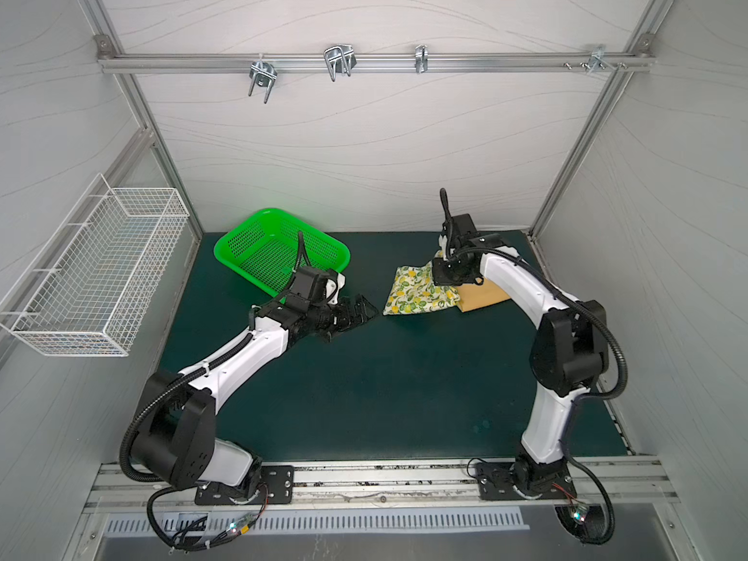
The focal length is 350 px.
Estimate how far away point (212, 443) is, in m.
0.46
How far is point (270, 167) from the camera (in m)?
1.06
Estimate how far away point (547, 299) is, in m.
0.55
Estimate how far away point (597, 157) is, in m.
0.98
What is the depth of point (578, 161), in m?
1.03
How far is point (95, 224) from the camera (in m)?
0.73
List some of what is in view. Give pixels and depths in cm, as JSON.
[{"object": "left rear frame post", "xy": [135, 97], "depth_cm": 87.5}, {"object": "aluminium corner frame post", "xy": [643, 49], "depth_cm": 79.8}, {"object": "metal bolt bracket", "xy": [598, 58], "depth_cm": 78.5}, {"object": "aluminium top crossbar", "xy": [577, 60], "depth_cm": 81.8}]
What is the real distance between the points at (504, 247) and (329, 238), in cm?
57.2
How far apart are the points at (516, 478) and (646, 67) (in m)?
0.96
